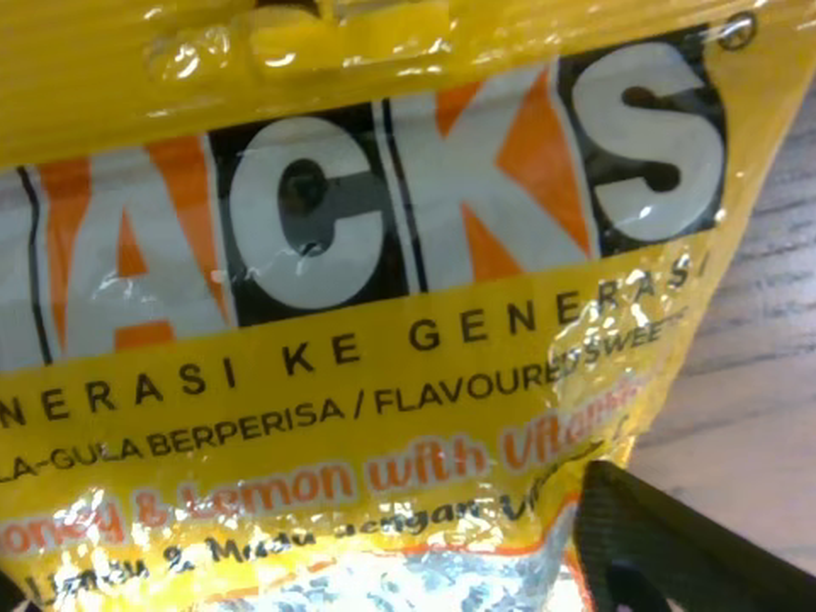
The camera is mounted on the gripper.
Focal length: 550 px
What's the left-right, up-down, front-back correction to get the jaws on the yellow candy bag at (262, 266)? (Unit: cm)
0.7 centimeters left; 5.0 centimeters up; 1.7 centimeters back

